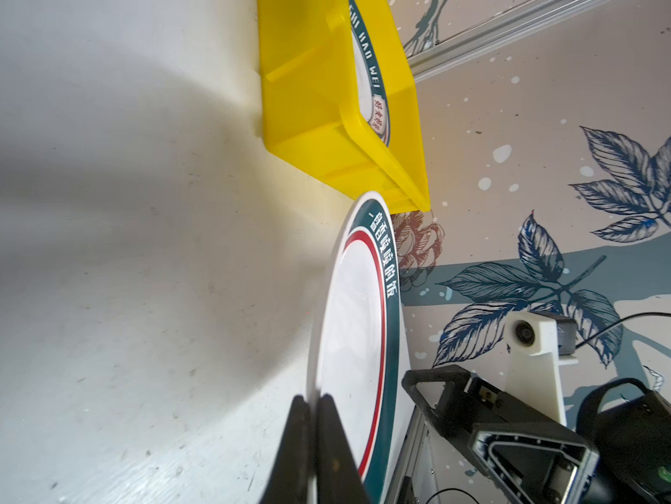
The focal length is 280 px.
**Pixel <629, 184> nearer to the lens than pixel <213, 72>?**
no

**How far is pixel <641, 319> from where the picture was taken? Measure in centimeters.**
approximately 53.6 cm

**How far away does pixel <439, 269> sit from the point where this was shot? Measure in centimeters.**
approximately 67.6 cm

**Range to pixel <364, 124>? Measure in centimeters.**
approximately 22.6 cm

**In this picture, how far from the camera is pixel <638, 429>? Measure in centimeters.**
approximately 25.7 cm

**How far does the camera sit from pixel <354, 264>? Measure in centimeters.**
approximately 16.3 cm

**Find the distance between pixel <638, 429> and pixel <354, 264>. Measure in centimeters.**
approximately 28.4 cm

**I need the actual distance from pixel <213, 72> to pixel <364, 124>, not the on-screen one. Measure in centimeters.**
approximately 12.4 cm

